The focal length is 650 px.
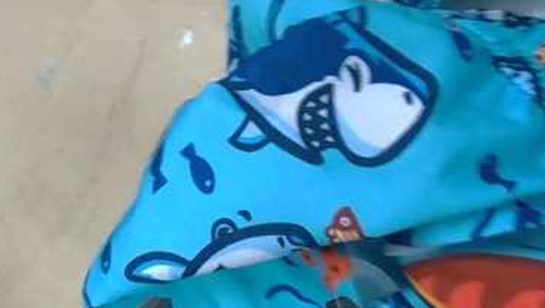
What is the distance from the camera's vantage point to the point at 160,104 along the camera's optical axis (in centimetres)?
29.3

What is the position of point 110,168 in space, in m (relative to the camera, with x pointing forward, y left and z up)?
(0.304, 0.077, -0.007)

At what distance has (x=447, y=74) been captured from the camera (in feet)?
0.52

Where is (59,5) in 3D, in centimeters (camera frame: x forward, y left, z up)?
(32.2, 10.3, 7.1)

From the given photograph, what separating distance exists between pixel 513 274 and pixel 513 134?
35 mm

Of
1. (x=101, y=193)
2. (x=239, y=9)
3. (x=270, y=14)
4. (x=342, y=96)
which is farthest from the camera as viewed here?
(x=101, y=193)

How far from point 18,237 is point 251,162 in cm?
21.2

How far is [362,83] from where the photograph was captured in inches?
6.10

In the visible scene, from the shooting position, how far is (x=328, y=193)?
0.16 m

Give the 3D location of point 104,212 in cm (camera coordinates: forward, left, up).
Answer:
(30.5, 8.0, -2.8)

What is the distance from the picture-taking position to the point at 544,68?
17.4 centimetres

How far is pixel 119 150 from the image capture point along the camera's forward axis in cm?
30.2

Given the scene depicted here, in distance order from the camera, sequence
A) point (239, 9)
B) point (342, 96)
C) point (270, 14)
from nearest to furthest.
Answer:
point (342, 96) → point (270, 14) → point (239, 9)

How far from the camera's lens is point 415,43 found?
0.524 feet

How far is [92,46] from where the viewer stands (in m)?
0.31

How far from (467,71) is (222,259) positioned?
0.258 ft

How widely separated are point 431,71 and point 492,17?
4.2 centimetres

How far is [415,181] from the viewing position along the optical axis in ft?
0.50

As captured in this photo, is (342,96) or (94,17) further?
(94,17)

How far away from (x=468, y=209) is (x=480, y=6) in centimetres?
9.0

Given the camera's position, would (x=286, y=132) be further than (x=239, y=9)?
No

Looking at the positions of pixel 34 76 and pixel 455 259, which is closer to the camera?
pixel 455 259
